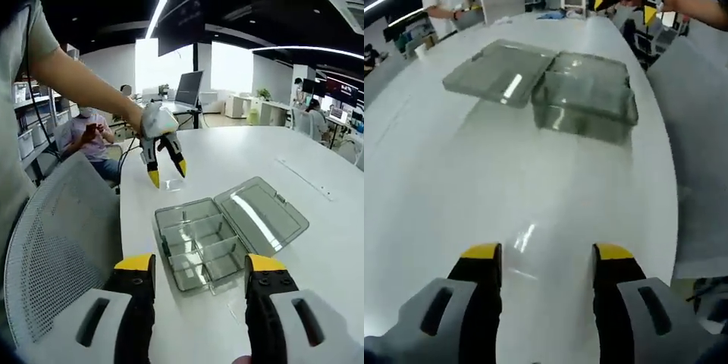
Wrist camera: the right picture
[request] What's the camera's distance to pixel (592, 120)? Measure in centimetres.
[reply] 15.3 centimetres
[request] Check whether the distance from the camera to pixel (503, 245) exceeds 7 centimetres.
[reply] yes
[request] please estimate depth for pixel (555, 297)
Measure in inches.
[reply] 4.6 inches
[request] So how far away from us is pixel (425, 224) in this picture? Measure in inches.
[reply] 5.7 inches
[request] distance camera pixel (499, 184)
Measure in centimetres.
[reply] 16.4 centimetres
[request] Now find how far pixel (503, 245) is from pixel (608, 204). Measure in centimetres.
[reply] 11.0 centimetres
